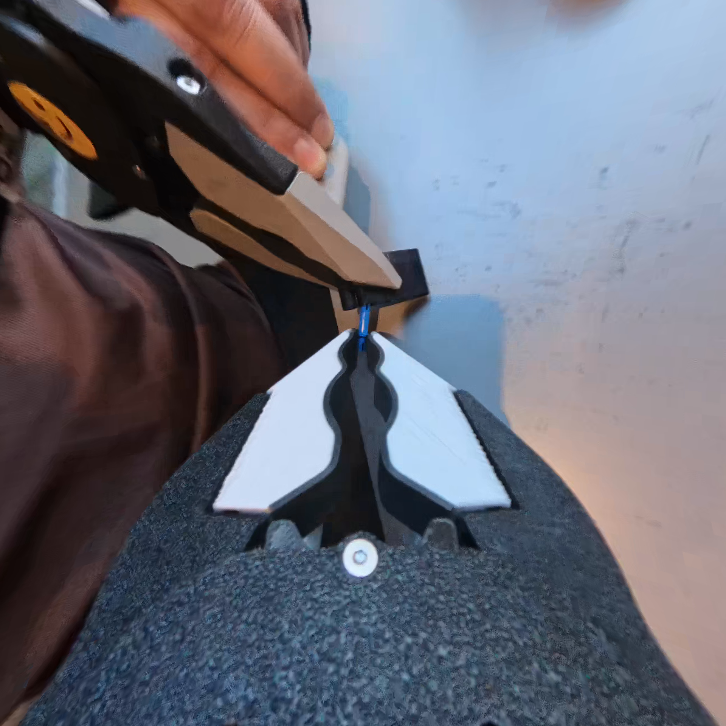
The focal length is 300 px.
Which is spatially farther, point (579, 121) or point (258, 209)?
point (579, 121)

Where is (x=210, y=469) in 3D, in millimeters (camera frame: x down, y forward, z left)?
(25, 71, 35)

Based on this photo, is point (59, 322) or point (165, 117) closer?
point (165, 117)

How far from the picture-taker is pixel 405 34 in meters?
0.192

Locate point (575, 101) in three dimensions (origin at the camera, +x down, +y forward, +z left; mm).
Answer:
(-128, 149, -104)

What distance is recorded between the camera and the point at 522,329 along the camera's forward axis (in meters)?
0.143

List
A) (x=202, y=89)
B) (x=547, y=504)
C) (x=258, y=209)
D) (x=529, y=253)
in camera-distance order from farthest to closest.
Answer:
(x=529, y=253) → (x=258, y=209) → (x=202, y=89) → (x=547, y=504)

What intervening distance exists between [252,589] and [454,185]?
189 millimetres

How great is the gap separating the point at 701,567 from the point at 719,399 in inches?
2.42

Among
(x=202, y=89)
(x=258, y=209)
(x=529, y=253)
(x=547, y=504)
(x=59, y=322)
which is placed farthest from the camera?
(x=59, y=322)

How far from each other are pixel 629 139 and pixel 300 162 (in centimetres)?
14.9

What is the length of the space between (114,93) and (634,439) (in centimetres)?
22.0

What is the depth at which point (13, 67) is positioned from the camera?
95 mm

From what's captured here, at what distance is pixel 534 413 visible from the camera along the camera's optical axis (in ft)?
0.445

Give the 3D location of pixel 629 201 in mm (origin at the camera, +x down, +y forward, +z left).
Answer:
(-71, 135, -118)

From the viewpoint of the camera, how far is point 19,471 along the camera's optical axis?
5.81 inches

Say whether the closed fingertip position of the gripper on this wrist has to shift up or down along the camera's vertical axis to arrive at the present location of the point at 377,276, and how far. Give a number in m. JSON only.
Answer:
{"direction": "up", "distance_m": 0.025}

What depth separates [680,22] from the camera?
138mm

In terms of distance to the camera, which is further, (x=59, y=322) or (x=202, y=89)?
(x=59, y=322)

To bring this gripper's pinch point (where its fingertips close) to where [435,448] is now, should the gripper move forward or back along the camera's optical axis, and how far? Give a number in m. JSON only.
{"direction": "back", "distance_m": 0.076}

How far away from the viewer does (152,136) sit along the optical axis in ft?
0.353

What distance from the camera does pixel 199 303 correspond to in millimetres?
236

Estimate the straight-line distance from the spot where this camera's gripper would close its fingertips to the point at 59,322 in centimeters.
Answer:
17.3

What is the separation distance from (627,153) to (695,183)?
0.030 meters

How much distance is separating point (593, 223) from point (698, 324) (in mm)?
59

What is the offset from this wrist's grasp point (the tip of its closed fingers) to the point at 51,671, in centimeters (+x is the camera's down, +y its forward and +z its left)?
(18.0, 1.1, 16.7)

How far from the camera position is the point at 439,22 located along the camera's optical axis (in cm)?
18.4
